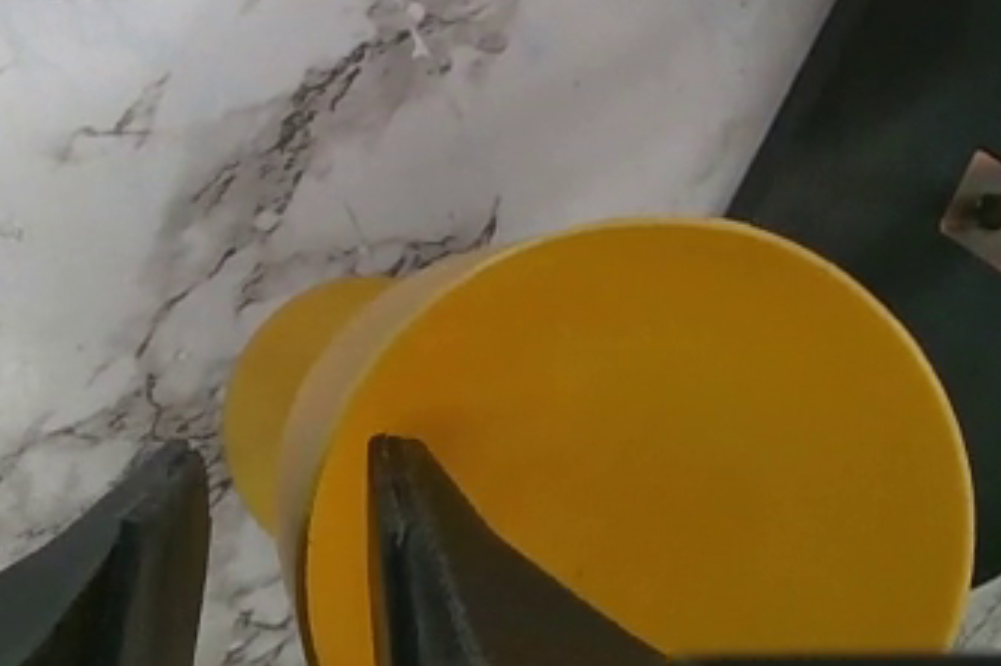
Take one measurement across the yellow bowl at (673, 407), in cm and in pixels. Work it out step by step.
True size ≈ 8.4 cm
Opposite edges: (283, 555), (940, 390)
Size in the image = √((940 − 283)² + (555 − 390)²) = 677 px
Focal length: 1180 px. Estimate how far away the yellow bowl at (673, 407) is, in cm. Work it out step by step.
Distance = focal length × true size ÷ size in the image = 1180 × 8.4 ÷ 677 = 14.6 cm
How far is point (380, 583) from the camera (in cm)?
12.2
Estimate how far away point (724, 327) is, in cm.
15.3
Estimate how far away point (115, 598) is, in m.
0.092
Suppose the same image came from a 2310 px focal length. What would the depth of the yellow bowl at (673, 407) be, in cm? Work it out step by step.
Distance = focal length × true size ÷ size in the image = 2310 × 8.4 ÷ 677 = 28.7 cm
